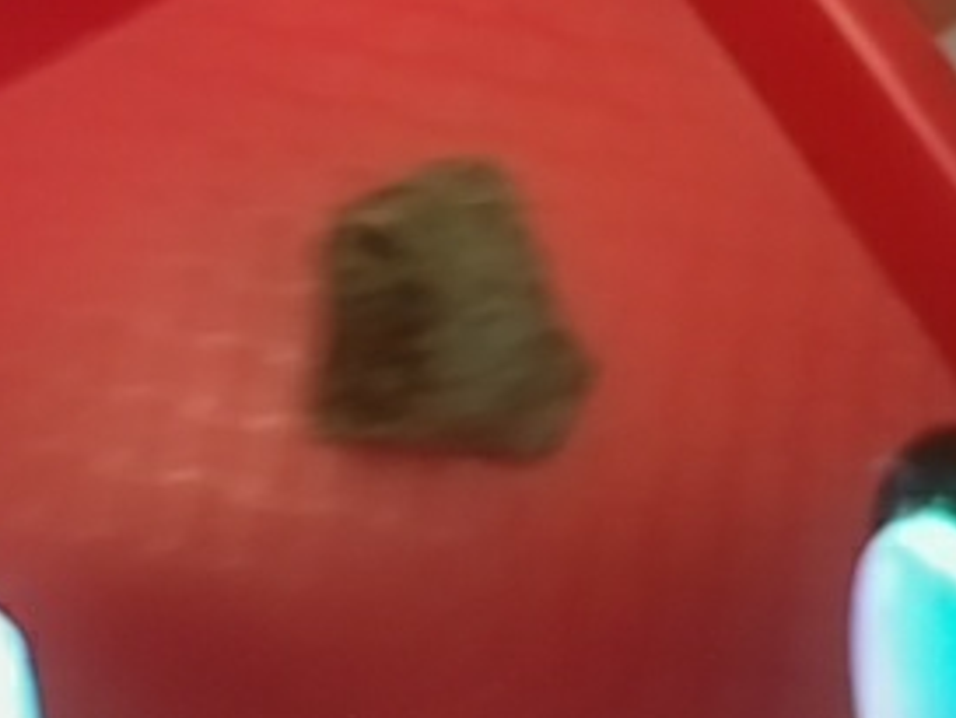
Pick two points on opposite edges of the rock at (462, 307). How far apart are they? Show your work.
Actual span ≈ 2.5 cm
Endpoints: (321, 300), (562, 313)
Span in pixels = √((562 − 321)² + (313 − 300)²) = 241 px
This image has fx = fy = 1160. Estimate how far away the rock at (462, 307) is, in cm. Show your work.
Depth = focal length × actual span / span in pixels = 1160 × 2.5 / 241 = 12.0 cm
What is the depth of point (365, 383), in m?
0.122
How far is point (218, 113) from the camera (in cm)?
15.1
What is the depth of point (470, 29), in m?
0.158
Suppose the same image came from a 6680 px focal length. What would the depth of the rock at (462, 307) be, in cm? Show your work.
Depth = focal length × actual span / span in pixels = 6680 × 2.5 / 241 = 69.3 cm
